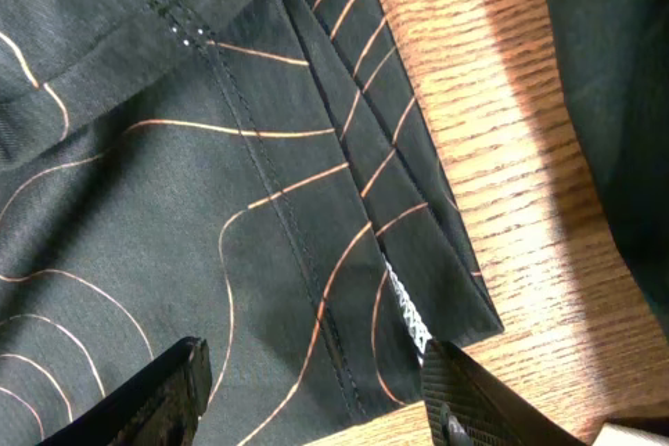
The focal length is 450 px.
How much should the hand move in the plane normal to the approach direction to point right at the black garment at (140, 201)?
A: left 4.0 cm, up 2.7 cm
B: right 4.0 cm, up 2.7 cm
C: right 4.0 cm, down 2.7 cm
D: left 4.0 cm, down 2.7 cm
A
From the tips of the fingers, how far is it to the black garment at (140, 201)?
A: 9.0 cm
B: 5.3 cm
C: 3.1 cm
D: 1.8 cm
B
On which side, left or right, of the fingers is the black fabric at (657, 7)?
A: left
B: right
B
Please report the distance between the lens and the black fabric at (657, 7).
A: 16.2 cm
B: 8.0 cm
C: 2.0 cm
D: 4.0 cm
B
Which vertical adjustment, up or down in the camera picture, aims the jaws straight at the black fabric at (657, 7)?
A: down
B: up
B
